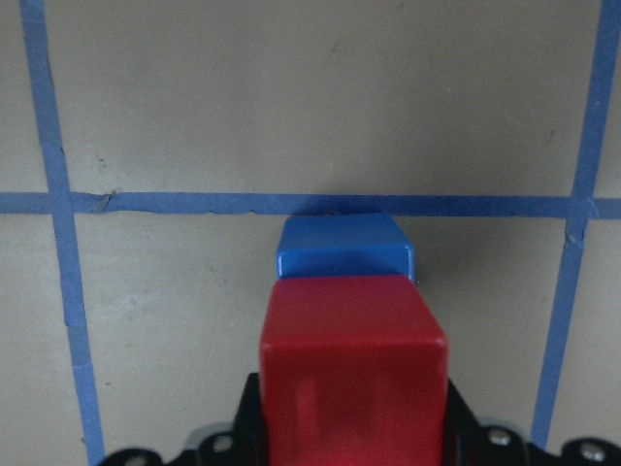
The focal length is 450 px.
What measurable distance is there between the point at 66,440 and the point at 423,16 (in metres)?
0.276

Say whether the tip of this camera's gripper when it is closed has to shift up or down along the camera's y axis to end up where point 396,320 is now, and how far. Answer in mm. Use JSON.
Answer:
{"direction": "up", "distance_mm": 34}

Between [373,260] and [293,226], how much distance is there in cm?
4.5

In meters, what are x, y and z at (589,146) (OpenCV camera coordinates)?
(0.121, -0.037, 0.199)

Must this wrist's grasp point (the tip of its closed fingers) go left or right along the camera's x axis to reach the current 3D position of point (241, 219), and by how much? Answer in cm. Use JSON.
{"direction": "left", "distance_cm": 4.6}

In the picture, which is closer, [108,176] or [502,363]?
[108,176]

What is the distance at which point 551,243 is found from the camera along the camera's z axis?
211 mm

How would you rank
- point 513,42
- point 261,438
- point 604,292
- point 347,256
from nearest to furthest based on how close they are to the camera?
point 261,438 → point 347,256 → point 513,42 → point 604,292

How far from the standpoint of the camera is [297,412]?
0.413ft

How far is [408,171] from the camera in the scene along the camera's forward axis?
202 mm

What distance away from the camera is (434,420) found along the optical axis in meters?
0.124

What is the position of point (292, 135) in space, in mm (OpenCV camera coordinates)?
(-10, -42, 197)

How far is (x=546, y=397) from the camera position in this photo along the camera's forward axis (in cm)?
23.4

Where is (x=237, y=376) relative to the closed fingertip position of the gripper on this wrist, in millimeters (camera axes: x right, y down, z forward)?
(-51, 15, 70)

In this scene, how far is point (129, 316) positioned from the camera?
0.221 metres

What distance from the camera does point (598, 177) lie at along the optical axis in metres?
0.202

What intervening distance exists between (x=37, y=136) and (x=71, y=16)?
54 millimetres

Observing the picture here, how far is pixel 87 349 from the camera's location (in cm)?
22.6

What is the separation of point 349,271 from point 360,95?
7.9 centimetres

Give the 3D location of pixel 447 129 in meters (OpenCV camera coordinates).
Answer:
(0.058, -0.044, 0.197)

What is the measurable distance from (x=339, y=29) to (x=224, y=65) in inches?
1.98

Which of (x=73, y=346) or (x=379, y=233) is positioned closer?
(x=379, y=233)

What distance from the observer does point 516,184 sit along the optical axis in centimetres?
20.3

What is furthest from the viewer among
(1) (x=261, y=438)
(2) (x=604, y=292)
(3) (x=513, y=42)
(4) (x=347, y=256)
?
(2) (x=604, y=292)

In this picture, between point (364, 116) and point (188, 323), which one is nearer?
point (364, 116)

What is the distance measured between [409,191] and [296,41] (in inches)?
3.21

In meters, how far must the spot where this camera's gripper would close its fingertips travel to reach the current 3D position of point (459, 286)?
0.088
